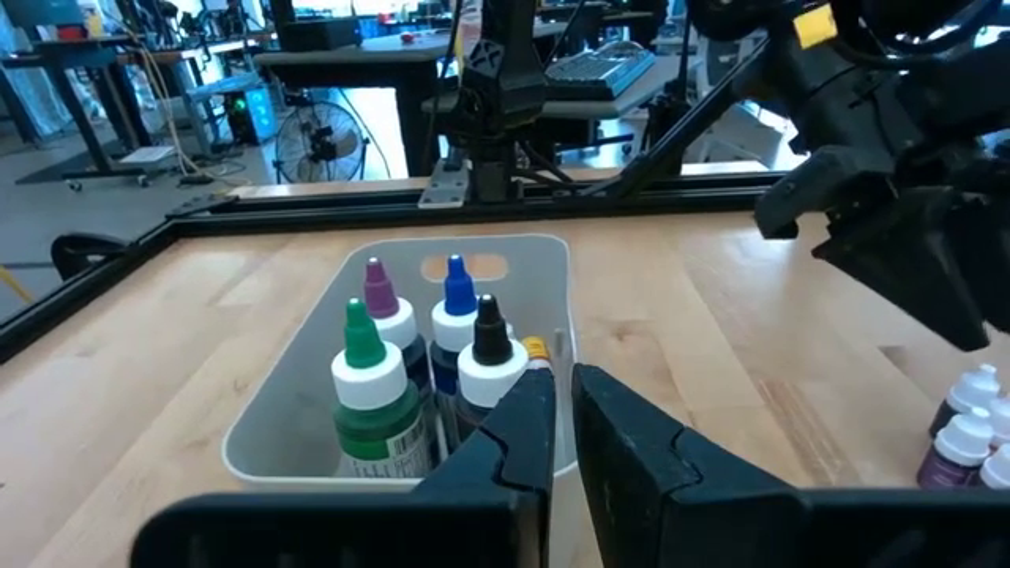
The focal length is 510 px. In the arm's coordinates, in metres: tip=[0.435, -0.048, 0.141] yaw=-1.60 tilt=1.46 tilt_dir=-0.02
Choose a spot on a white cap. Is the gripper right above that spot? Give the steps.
White cap: pixel (370, 387)
Spot straight below the gripper: below the image
Error right in the image ≈ -0.065 m
Error up in the image ≈ 0.064 m
Image right, in the arm's axes = (cos(yaw), sin(yaw)) = (cos(-1.60), sin(-1.60)) = (-0.029, -1.000)
Image up, in the arm's axes = (-sin(yaw), cos(yaw)) = (1.000, -0.029)
Move = error right × image right + error up × image up = -0.065 × (-0.029, -1.000) + 0.064 × (1.000, -0.029) = (0.066, 0.063) m
Target = tip + move = (0.435, -0.048) + (0.066, 0.063) = (0.501, 0.015) m
Distance to move = √(0.066² + 0.063²) = 0.091 m
Lined up (within 0.02 m)? 0.091 ≥ 0.02, so no
